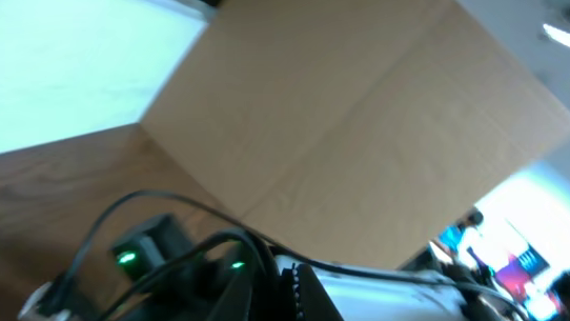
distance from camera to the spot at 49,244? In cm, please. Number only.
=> 54.5
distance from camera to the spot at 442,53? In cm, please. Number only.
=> 79.4
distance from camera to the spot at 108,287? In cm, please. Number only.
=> 56.3
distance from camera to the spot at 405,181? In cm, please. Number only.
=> 89.0
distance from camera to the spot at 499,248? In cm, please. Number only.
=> 263.6
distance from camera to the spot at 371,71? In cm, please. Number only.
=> 83.7
